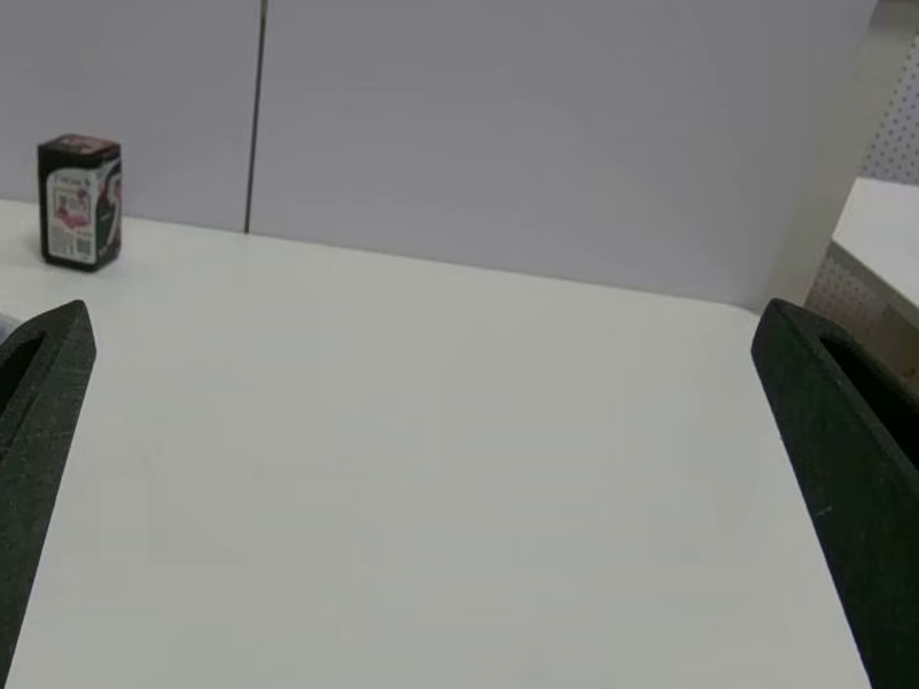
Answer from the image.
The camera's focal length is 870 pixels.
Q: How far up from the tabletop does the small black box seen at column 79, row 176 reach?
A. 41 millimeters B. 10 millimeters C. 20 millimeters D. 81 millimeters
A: D. 81 millimeters
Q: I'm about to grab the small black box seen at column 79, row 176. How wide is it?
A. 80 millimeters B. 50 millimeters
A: B. 50 millimeters
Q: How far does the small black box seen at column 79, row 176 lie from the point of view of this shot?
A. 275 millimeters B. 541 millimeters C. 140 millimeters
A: B. 541 millimeters
